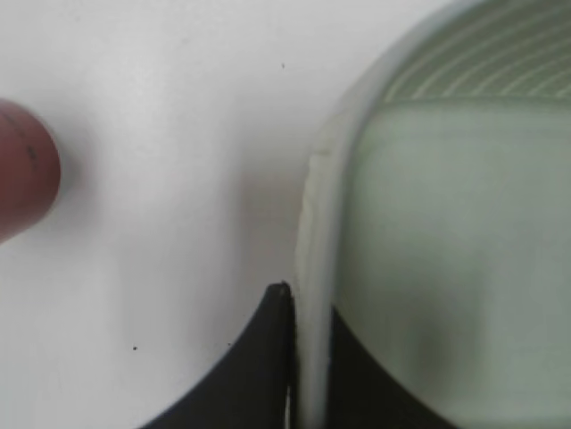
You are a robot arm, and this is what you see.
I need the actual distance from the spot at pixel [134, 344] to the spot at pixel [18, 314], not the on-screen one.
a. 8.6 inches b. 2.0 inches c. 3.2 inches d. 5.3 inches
b.
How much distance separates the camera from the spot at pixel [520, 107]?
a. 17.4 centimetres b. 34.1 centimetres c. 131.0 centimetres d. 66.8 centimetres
a.
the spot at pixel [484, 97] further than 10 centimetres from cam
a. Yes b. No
a.
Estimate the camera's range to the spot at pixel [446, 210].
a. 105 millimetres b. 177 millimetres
b.
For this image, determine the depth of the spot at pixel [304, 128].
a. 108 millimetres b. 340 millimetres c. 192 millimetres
c.
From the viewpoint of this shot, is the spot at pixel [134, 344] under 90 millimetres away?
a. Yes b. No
b.
